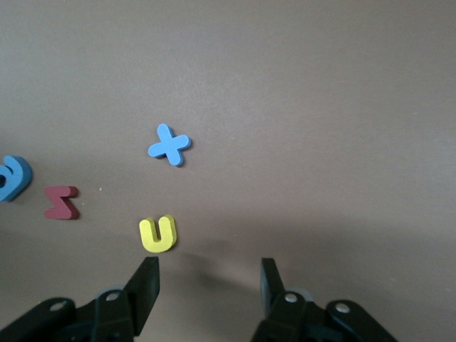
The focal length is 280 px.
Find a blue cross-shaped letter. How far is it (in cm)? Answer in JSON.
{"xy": [169, 144], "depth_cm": 19.0}
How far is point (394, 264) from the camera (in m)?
0.182
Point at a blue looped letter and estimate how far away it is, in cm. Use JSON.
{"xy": [12, 177], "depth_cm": 20.5}
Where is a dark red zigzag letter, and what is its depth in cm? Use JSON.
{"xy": [61, 203], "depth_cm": 20.0}
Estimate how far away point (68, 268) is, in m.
0.208
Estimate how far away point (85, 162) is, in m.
0.206
